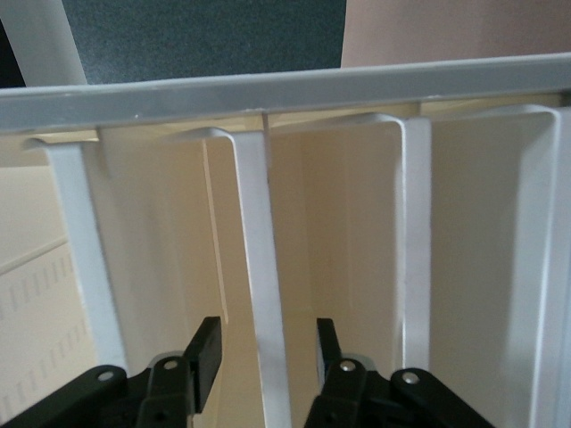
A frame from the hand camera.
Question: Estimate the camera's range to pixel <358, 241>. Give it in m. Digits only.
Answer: 0.234

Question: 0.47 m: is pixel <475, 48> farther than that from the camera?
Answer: no

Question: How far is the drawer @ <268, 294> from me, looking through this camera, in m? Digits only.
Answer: 0.145

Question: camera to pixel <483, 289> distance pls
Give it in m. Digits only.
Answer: 0.194

